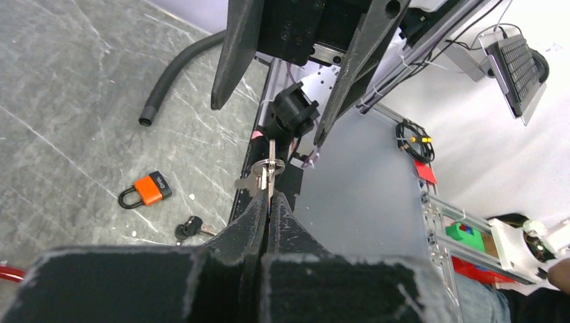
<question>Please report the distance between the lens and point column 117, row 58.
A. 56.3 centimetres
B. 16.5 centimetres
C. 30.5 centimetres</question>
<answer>A</answer>
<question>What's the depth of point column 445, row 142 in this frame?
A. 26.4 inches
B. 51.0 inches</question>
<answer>B</answer>
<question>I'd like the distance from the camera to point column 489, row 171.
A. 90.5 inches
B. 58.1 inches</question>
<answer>B</answer>
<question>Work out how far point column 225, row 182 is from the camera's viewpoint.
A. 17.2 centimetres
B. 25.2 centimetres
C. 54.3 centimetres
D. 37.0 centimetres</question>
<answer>C</answer>
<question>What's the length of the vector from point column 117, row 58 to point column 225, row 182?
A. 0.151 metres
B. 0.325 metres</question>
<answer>B</answer>
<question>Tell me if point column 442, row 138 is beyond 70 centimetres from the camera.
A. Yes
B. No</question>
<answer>A</answer>
